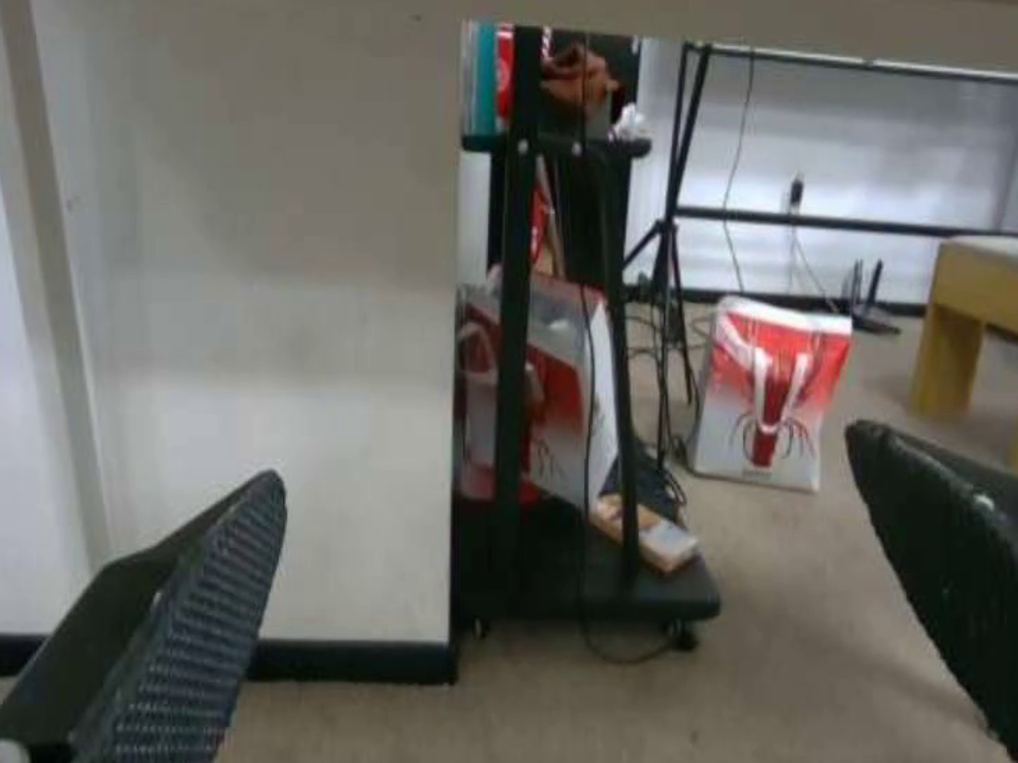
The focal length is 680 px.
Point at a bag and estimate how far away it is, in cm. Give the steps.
Location: (771, 370)
Edges: (700, 381), (828, 404)
Span in pixels = sqrt((828 - 700)^2 + (404 - 381)^2) = 130 px
Actual span ≈ 27.0 cm
Distance from the camera = focal length * actual span / span in pixels = 680 * 27.0 / 130 = 141.2 cm
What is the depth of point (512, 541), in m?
1.030
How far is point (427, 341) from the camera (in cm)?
82.8
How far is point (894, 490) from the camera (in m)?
0.099
